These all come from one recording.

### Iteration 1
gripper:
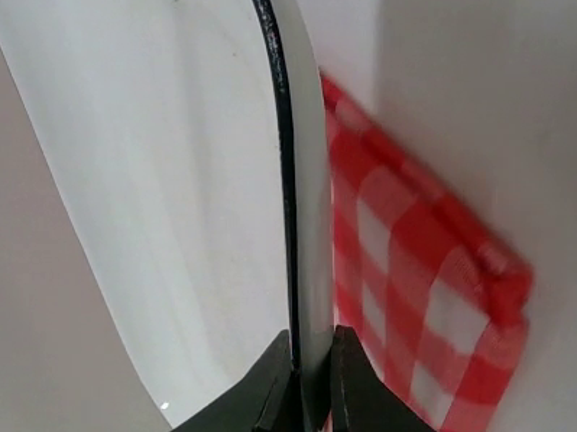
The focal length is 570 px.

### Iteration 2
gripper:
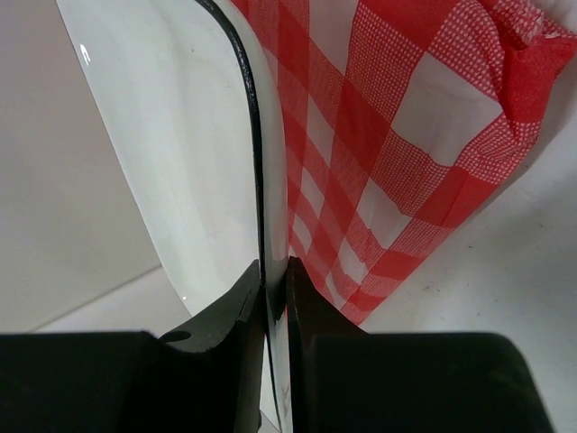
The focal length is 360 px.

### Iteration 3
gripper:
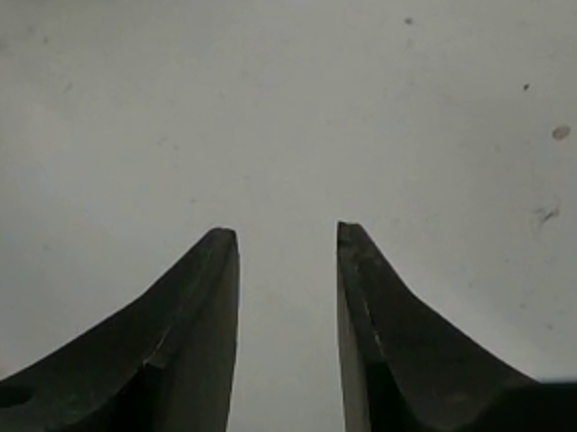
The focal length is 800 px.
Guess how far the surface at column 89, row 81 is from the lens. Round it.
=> 14 inches
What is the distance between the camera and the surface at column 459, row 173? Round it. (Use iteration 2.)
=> 5 inches
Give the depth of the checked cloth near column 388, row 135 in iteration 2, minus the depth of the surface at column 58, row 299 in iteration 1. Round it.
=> -18 inches
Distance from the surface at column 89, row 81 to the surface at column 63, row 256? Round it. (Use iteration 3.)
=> 3 inches
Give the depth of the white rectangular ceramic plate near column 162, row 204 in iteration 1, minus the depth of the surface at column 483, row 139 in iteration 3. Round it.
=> -2 inches
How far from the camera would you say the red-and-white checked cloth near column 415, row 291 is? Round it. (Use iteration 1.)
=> 10 inches
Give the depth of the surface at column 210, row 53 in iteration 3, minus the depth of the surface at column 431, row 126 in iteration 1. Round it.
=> 3 inches
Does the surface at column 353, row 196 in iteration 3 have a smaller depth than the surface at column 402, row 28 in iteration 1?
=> no
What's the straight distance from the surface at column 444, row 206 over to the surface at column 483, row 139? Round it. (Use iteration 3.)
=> 1 inch
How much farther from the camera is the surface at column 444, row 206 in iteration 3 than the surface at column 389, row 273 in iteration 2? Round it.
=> 3 inches
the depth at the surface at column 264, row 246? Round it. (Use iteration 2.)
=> 5 inches
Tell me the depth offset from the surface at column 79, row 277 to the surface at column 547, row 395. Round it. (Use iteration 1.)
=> -14 inches
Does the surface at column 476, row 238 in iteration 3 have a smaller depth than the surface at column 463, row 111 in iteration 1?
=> no
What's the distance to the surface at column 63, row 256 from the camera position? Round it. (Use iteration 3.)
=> 14 inches
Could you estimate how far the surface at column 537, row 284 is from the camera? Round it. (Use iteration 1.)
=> 9 inches
